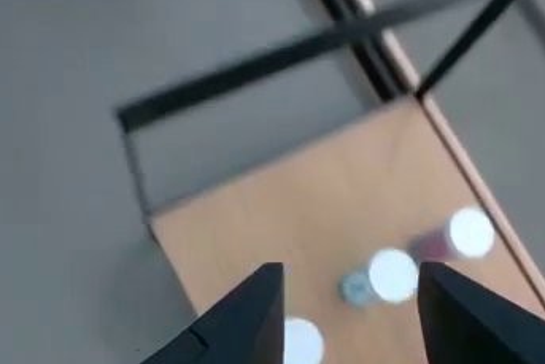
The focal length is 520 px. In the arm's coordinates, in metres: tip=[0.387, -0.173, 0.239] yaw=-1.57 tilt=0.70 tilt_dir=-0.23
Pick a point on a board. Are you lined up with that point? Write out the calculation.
Board: pixel (287, 222)
Where the gripper would land if it went straight down: (260, 345)
Offset right in the image ≈ 0.010 m
Offset up in the image ≈ 0.072 m
Image right, in the arm's axes = (cos(yaw), sin(yaw)) = (cos(-1.57), sin(-1.57)) = (0.001, -1.000)
Image up, in the arm's axes = (-sin(yaw), cos(yaw)) = (1.000, 0.001)
Move = offset right × image right + offset up × image up = 0.010 × (0.001, -1.000) + 0.072 × (1.000, 0.001) = (0.072, -0.010) m
New position = tip + move = (0.387, -0.173) + (0.072, -0.010) = (0.459, -0.183) m
Distance to move = √(0.072² + (-0.010)²) = 0.073 m
Lined up (within 0.02 m)? 0.073 ≥ 0.02, so no
